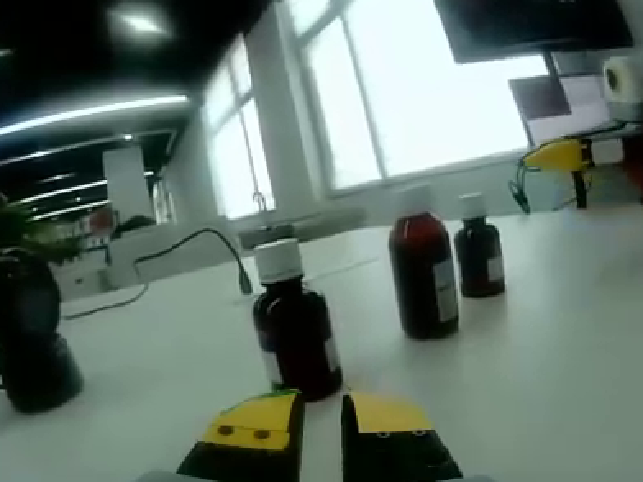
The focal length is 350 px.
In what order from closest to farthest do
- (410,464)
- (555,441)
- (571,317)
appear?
1. (410,464)
2. (555,441)
3. (571,317)

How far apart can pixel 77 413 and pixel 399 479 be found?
28.9cm

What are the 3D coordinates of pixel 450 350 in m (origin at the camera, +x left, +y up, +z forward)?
(-0.096, -0.080, 0.235)

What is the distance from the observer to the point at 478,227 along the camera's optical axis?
304 mm

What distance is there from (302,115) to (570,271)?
234.6 centimetres

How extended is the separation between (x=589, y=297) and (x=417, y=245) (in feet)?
0.588

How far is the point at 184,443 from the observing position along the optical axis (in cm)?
17.6

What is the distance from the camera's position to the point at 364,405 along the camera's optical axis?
0.102m

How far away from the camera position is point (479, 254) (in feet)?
0.990

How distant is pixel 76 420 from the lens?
8.08 inches

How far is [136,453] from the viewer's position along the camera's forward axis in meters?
0.166

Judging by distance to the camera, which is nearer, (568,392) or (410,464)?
(410,464)

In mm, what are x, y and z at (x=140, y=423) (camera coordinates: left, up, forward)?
(133, -133, 203)

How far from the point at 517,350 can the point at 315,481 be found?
0.161m

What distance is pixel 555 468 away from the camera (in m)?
0.096

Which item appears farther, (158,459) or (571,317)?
(571,317)

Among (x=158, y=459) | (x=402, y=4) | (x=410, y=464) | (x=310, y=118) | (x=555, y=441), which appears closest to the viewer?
(x=410, y=464)

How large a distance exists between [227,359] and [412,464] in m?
0.266

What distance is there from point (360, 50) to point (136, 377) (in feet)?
6.882

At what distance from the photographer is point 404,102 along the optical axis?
1741 millimetres

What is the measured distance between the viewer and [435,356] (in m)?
0.230

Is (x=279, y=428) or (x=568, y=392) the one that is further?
(x=568, y=392)

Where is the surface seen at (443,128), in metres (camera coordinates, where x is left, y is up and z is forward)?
(-0.607, 0.562, 1.586)
